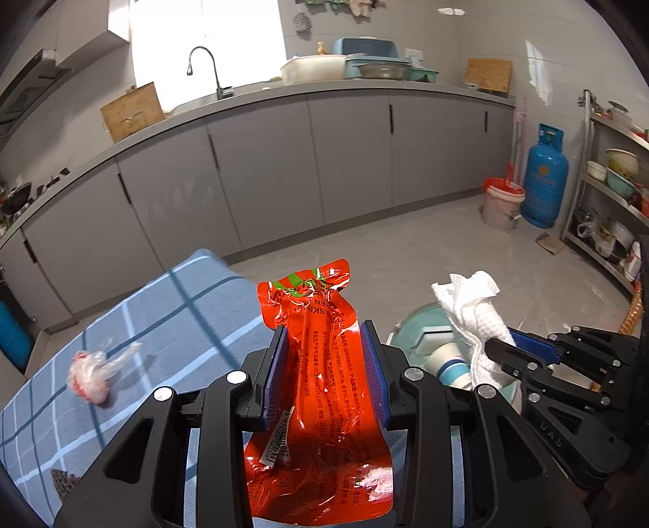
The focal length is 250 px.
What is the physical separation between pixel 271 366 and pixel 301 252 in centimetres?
115.1

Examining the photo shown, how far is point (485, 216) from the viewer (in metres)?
1.23

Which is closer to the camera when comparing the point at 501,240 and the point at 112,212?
the point at 112,212

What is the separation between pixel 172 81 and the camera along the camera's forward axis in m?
0.96

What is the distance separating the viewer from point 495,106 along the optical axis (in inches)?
44.38

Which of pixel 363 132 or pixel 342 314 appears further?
pixel 363 132

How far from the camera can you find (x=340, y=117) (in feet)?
3.12

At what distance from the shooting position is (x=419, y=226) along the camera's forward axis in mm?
1293

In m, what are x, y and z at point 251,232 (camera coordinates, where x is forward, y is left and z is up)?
(1.134, 0.329, 0.164)

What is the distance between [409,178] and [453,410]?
4.520 ft

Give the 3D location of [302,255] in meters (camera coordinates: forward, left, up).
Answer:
(1.206, 0.091, 0.055)

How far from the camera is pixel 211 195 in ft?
3.16

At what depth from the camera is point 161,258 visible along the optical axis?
1.02 meters

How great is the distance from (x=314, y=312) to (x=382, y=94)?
3.878 ft

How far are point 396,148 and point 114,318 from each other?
4.225 ft

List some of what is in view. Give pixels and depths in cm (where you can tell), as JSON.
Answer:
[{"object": "plastic wad", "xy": [91, 376]}, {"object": "red wrapper", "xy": [321, 390], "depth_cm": 9.6}, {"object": "blue checked worktop", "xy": [175, 321], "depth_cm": 28.8}]

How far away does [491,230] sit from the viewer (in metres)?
1.20

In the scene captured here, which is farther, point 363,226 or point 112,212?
point 363,226
